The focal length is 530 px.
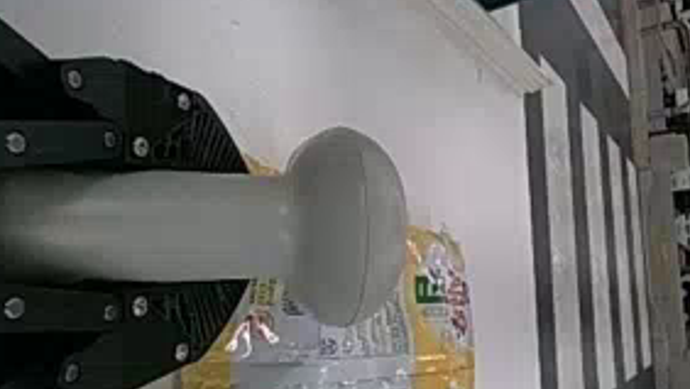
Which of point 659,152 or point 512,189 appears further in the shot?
point 659,152

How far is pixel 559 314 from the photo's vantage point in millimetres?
3013

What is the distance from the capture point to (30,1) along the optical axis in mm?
235

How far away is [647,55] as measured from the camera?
688.4 centimetres

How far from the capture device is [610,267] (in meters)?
4.204

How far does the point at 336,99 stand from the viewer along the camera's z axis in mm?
380

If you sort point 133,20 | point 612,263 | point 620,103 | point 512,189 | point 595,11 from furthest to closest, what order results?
point 620,103, point 595,11, point 612,263, point 512,189, point 133,20

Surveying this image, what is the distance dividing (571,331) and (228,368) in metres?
3.398

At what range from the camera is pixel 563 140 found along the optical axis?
3521 mm

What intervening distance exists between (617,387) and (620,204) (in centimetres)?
179.3

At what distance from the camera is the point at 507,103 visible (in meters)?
0.644

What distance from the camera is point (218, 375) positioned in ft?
0.754

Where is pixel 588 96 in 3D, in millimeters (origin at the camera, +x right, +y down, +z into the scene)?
(2033, -824, 4256)

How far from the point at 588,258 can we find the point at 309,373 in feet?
12.859

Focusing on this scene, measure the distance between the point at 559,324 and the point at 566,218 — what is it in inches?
28.99

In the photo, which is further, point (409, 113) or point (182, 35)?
point (409, 113)

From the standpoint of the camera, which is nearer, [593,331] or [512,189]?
[512,189]

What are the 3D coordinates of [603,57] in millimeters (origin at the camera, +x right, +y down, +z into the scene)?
(2512, -1343, 4956)

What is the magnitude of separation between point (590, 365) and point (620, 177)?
7.678 ft

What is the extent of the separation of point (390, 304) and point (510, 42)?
15.08 inches

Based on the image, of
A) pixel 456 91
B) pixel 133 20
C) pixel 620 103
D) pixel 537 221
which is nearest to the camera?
pixel 133 20

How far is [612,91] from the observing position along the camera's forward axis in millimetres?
5168

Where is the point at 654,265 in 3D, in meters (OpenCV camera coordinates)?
(3.749, 0.853, 5.974)
